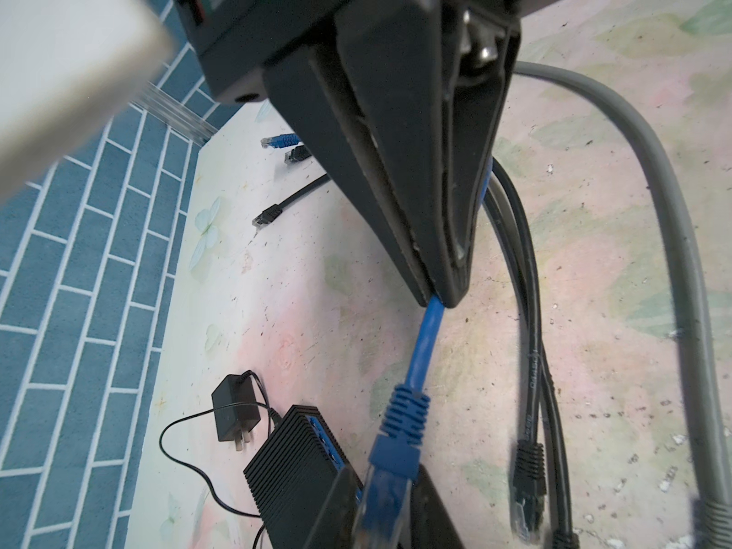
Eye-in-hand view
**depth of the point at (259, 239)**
It's 40.3 centimeters away.

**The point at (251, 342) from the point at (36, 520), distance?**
Looks like 33.6 centimeters.

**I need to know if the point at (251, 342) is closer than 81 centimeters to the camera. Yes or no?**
yes

